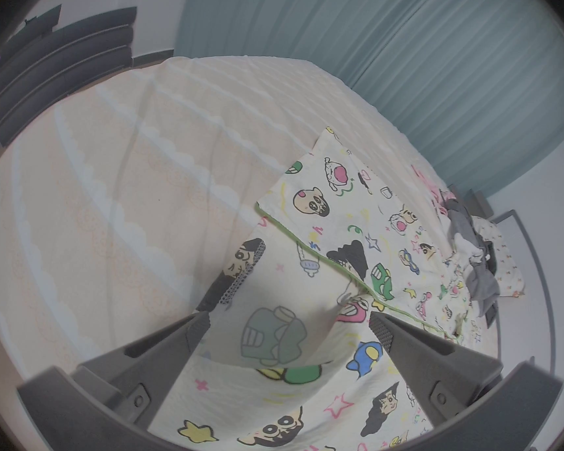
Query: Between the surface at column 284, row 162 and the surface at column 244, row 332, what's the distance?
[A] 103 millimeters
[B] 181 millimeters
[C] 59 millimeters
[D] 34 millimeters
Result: [B] 181 millimeters
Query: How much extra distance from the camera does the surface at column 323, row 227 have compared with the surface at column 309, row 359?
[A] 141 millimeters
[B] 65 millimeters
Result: [B] 65 millimeters
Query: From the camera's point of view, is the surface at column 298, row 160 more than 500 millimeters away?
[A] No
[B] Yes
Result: [A] No
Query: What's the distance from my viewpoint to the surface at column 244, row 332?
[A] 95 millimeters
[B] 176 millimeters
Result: [A] 95 millimeters
